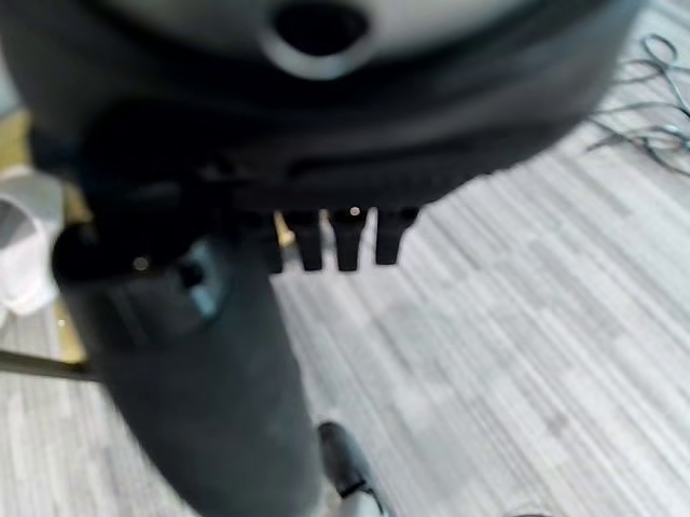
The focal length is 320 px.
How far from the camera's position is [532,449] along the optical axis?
0.495m

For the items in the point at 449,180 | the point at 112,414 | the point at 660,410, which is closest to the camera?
the point at 449,180

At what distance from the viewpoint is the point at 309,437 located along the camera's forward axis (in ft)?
0.300

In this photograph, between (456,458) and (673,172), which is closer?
(456,458)

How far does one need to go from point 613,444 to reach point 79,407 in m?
0.926

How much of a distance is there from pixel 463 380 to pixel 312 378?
0.259 m

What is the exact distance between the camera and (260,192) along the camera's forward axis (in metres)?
0.062

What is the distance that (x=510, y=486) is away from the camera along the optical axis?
0.482m

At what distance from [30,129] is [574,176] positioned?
2.613ft

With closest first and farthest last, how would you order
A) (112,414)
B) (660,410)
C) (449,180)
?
(449,180) < (660,410) < (112,414)

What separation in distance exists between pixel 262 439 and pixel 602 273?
0.687 metres

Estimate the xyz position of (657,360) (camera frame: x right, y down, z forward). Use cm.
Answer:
(49.6, 14.7, 51.1)

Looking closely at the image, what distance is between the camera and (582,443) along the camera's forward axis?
48.8 cm

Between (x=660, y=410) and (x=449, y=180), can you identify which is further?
(x=660, y=410)

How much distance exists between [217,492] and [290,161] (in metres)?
0.078

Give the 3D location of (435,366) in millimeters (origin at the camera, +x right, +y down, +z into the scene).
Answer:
(156, 169, 557)

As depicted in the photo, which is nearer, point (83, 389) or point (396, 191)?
point (396, 191)

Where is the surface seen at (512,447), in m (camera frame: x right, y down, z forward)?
(0.259, 0.276, 0.499)

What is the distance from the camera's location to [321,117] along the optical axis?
5.0cm

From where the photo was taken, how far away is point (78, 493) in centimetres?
56.8

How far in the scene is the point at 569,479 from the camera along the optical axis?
47.4 centimetres

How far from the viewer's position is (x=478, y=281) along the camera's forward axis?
0.600 m

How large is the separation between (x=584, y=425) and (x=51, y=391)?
0.968m
